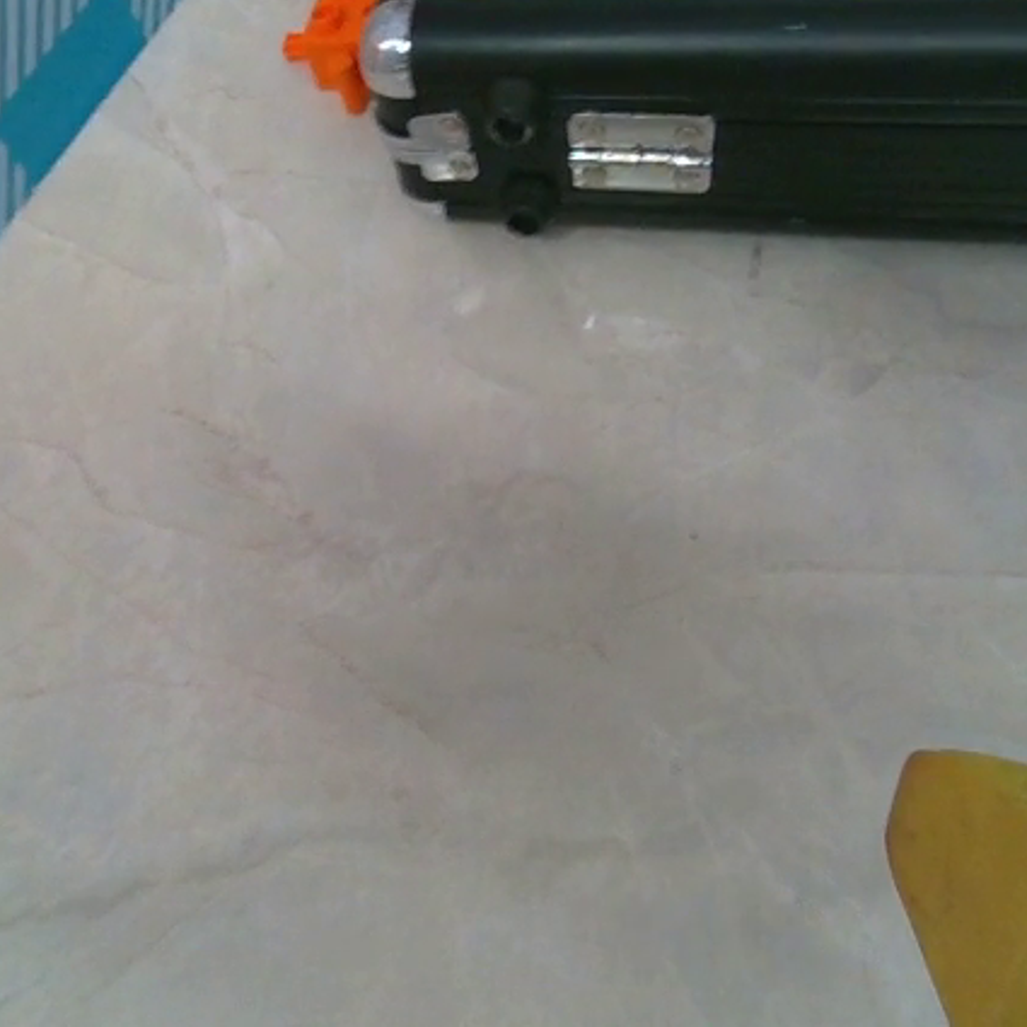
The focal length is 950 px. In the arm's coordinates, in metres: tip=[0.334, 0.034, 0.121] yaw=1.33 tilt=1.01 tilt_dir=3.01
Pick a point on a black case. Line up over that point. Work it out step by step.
Black case: at (904, 49)
Spot straight below the gripper: (506, 911)
Gap right in the picture ≈ 0.094 m
Gap up in the picture ≈ 0.141 m
Picture right, in the arm's axes = (cos(yaw), sin(yaw)) = (cos(1.33), sin(1.33)) = (0.238, 0.971)
Picture up, in the arm's axes = (-sin(yaw), cos(yaw)) = (-0.971, 0.238)
Move = gap right * picture right + gap up * picture up = 0.094 * (0.238, 0.971) + 0.141 * (-0.971, 0.238) = (-0.115, 0.125) m
Goal = tip + move = (0.334, 0.034) + (-0.115, 0.125) = (0.219, 0.159) m
Distance to move = sqrt((-0.115)^2 + 0.125^2) = 0.170 m
Lined up before the move (within 0.02 m)? 0.170 >= 0.02, so no
